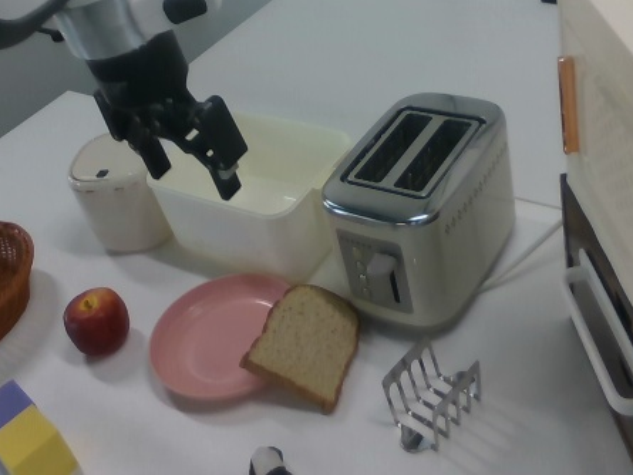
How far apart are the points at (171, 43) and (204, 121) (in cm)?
6.9
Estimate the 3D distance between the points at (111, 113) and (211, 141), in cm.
12.4
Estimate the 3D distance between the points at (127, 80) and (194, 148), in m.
0.08
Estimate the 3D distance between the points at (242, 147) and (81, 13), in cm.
17.3
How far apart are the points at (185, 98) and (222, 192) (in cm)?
9.3
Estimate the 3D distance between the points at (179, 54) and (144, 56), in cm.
4.0
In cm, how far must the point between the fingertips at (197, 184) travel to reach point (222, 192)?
5.0
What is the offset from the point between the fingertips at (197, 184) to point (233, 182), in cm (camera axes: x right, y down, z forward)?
3.7, -0.4, -4.6
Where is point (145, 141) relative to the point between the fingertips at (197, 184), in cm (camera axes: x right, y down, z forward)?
-4.8, -3.9, 0.3
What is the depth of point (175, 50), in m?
0.70
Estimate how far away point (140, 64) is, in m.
0.68
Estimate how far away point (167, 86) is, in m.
0.70
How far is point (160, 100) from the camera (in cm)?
69.8
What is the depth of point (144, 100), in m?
0.69
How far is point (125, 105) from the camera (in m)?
0.70
